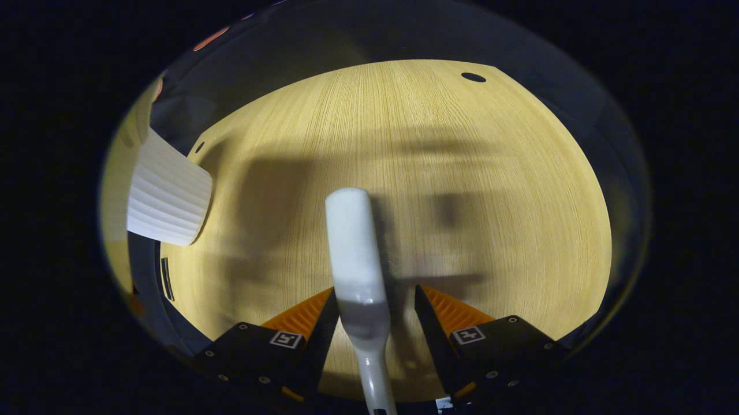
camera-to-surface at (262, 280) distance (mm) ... 167
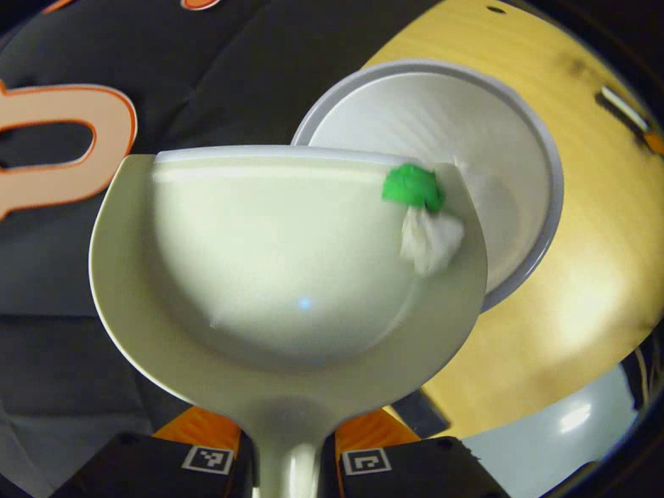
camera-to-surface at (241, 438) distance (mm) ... 69
